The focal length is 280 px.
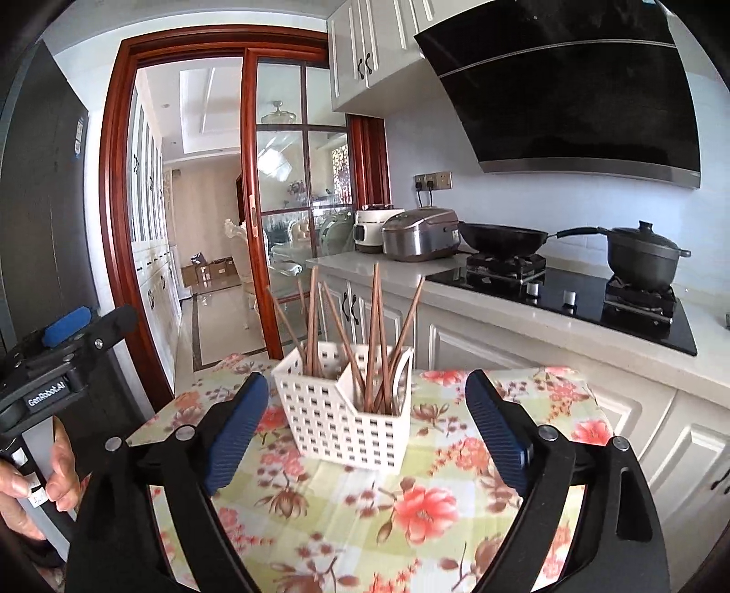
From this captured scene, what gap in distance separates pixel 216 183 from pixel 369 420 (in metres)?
6.164

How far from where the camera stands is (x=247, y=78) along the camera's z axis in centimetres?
108.4

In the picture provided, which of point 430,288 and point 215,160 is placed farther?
point 215,160

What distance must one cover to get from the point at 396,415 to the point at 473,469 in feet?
0.434

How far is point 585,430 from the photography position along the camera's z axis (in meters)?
0.305

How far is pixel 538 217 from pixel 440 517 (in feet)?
3.559

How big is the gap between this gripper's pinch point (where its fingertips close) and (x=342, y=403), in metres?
0.174

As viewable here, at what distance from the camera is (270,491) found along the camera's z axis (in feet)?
0.941

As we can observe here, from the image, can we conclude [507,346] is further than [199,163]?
No

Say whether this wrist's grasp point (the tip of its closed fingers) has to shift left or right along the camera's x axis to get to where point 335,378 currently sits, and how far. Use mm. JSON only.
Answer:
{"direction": "left", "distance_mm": 44}

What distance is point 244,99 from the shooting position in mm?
1127

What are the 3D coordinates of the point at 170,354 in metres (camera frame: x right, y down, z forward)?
(-1.615, 0.436, 1.879)

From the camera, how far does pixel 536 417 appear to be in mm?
365

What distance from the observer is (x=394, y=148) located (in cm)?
152.2

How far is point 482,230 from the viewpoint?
0.747 m

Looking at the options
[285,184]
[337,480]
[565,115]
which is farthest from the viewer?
[285,184]

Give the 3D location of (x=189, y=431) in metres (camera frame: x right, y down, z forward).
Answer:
(-0.059, 0.043, 0.073)

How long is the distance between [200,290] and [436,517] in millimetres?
5297

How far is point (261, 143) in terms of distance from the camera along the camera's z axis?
50.97 inches

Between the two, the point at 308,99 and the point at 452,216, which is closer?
the point at 452,216

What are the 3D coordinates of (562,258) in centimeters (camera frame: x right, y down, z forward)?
(75.7, -16.5, 89.7)

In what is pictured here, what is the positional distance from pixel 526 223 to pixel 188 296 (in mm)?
4909

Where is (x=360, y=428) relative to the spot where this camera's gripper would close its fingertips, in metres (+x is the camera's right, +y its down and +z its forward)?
(-0.009, 0.105, 0.165)

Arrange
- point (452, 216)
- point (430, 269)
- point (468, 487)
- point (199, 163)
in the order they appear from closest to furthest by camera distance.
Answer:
point (468, 487), point (430, 269), point (452, 216), point (199, 163)

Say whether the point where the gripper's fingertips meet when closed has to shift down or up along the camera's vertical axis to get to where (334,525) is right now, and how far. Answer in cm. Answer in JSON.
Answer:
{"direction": "down", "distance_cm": 21.5}

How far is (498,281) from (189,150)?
4890mm

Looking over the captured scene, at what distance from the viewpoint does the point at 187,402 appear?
46.1cm
